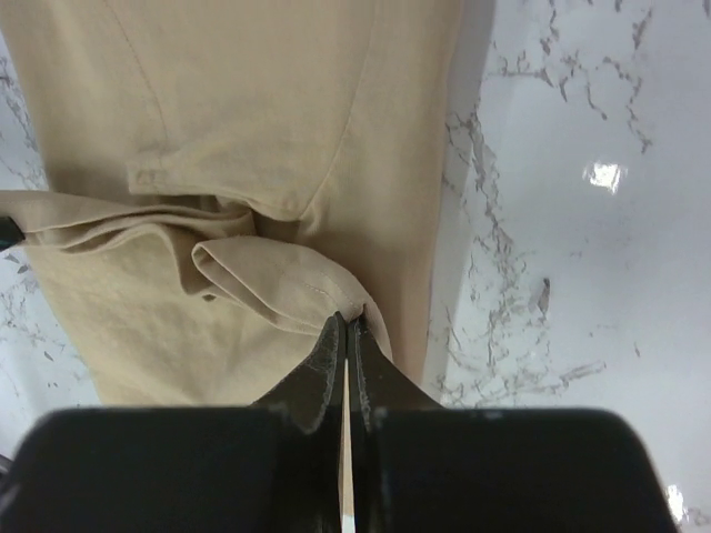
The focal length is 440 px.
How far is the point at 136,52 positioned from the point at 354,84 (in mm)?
107

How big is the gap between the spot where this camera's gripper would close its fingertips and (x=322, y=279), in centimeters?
2.2

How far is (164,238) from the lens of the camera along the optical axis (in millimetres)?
193

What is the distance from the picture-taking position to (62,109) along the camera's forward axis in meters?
0.22

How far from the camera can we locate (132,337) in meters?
0.25

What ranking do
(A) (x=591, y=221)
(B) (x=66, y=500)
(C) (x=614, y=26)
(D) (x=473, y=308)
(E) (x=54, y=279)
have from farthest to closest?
(E) (x=54, y=279), (D) (x=473, y=308), (A) (x=591, y=221), (C) (x=614, y=26), (B) (x=66, y=500)

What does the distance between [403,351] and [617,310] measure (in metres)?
0.09

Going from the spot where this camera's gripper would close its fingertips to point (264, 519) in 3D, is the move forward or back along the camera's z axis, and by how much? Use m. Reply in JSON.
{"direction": "back", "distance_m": 0.117}

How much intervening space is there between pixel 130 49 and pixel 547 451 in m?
0.22

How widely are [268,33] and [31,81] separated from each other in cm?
14.7

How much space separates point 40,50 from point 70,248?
0.10m

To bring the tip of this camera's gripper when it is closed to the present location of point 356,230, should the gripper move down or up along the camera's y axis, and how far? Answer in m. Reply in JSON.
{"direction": "up", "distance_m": 0.035}

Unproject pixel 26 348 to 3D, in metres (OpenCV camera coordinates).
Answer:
(-0.283, 0.070, 0.371)

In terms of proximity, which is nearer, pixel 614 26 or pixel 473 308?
pixel 614 26

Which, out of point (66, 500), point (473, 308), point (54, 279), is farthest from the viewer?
point (54, 279)

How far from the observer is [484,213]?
166 mm

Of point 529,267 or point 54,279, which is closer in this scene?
point 529,267

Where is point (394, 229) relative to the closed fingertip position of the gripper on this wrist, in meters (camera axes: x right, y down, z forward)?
(0.017, -0.035, 0.014)

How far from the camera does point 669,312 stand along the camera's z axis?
0.15 metres

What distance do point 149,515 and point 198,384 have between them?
0.23 m

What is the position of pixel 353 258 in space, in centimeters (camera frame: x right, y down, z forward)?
(0.0, -0.4, 17.6)

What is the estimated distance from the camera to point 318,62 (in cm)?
15.2

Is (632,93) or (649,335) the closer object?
(632,93)

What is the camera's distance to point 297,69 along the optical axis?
156 mm

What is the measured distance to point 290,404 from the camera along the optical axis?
79 millimetres

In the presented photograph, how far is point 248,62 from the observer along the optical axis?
16.5cm

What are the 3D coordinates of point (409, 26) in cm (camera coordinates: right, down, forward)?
(1.8, -7.6, 13.6)
